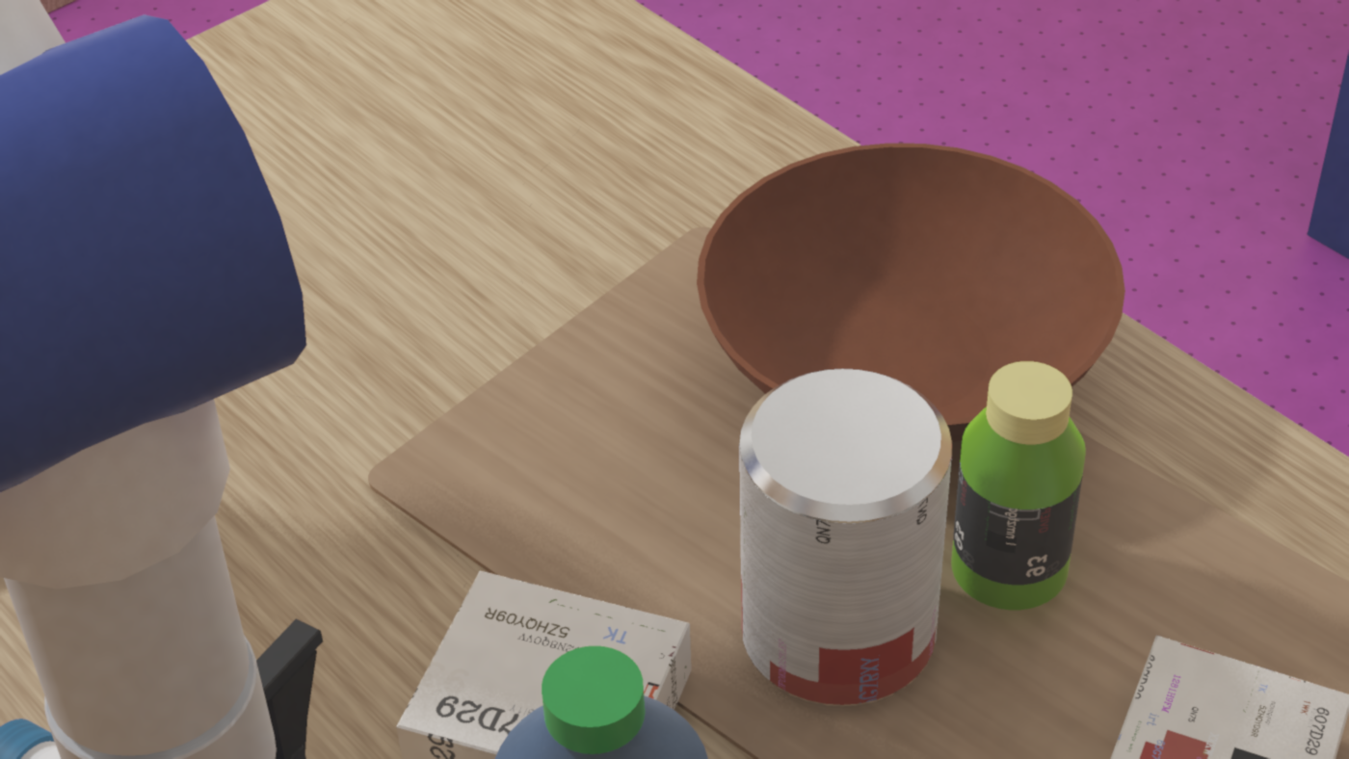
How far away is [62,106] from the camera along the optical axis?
0.466 m

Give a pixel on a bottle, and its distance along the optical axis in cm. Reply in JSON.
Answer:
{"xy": [1018, 490], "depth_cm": 80.4}

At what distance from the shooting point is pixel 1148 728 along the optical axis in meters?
0.775

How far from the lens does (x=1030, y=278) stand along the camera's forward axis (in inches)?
37.89

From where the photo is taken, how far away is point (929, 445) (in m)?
0.763

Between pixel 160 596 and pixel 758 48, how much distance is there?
7.309 ft

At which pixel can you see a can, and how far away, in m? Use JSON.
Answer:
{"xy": [842, 535], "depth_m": 0.749}

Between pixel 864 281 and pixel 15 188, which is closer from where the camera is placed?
pixel 15 188

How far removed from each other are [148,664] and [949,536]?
16.08 inches

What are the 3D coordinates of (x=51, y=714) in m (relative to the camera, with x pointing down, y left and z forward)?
(0.088, 0.164, 0.580)

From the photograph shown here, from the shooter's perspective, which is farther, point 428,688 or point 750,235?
point 750,235

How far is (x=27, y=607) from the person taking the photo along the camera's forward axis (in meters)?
0.539

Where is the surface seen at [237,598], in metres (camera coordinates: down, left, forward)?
(0.087, 0.173, 0.870)

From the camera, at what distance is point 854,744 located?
80.8 cm

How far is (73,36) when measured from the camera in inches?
108.88

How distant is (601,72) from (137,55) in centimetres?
64.5

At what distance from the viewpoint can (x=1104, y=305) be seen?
91.8 cm

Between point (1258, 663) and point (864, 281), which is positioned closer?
point (1258, 663)

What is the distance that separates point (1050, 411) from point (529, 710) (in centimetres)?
21.5
